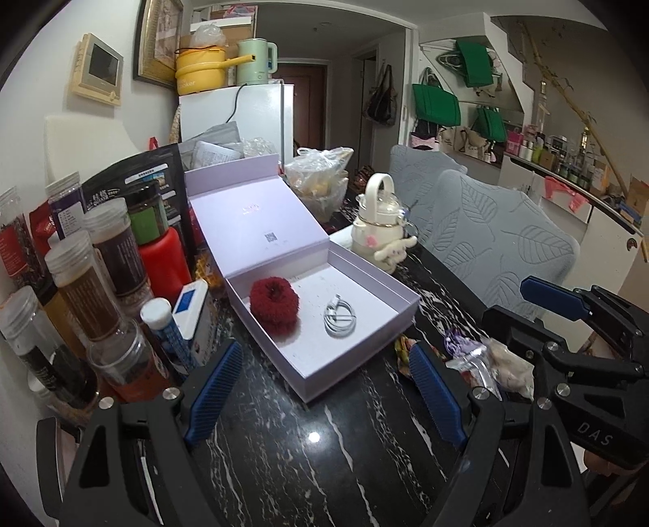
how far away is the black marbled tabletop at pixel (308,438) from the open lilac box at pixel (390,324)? Taking depth into account, the open lilac box and the black marbled tabletop are 7.1 inches apart.
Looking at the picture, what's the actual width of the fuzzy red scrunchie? The width across the fuzzy red scrunchie works out to 2.8 inches.
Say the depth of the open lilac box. The open lilac box sits 12.8 inches from the camera.
